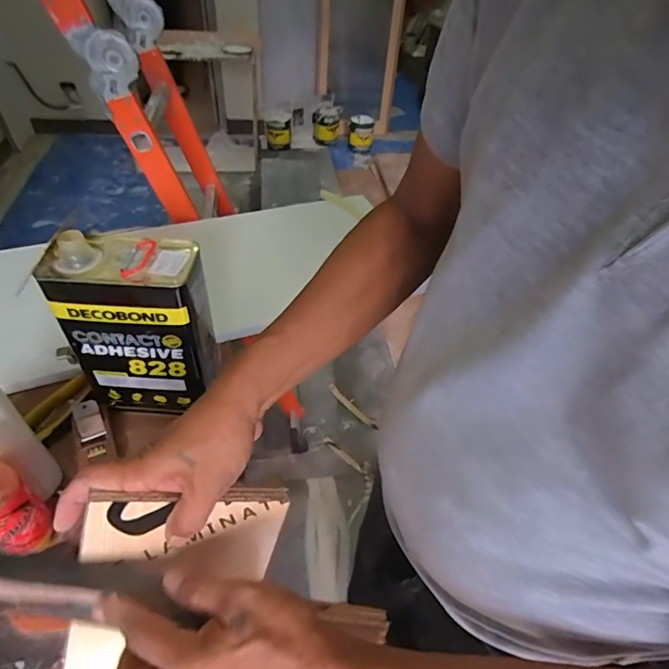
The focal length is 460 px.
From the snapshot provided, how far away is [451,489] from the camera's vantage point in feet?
0.965

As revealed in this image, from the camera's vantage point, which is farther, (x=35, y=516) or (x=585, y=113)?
(x=35, y=516)

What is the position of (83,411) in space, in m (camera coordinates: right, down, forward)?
(-0.339, 0.104, 0.618)

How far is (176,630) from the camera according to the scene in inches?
11.61

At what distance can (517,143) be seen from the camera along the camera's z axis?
0.735 ft

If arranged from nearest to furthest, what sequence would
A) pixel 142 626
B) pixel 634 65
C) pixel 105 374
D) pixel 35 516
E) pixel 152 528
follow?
1. pixel 634 65
2. pixel 142 626
3. pixel 152 528
4. pixel 35 516
5. pixel 105 374

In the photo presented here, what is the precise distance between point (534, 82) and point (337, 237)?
84.4 cm

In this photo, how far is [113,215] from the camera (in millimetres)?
2462

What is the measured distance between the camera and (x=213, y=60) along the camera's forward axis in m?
2.499

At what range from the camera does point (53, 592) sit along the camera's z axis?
309mm

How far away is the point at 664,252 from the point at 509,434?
0.429 ft

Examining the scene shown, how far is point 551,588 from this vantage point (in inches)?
10.79

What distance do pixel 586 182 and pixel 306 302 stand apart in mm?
227

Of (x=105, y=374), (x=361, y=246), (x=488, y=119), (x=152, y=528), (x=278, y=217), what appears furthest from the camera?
(x=278, y=217)

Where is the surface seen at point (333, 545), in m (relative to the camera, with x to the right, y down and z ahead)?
(-0.003, 0.619, 1.339)

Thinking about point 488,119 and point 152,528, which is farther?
point 152,528

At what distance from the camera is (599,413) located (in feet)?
0.698

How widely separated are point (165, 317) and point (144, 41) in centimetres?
77.3

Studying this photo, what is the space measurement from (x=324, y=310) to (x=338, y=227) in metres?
0.702

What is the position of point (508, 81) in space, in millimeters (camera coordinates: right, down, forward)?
(84, -123, 221)

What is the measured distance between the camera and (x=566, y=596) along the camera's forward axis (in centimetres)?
27.2

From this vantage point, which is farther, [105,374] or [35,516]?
[105,374]

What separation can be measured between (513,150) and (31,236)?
2.602 metres
